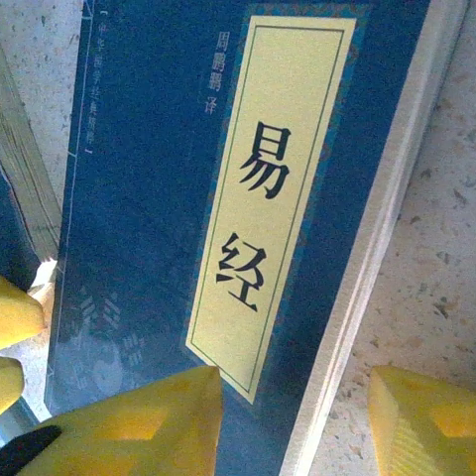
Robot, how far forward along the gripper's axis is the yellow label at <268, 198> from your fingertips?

Close to 1.9 cm.

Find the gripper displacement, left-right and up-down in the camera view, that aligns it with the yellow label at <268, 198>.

Needs 0.6 cm left and 4.1 cm up to point at the yellow label at <268, 198>.

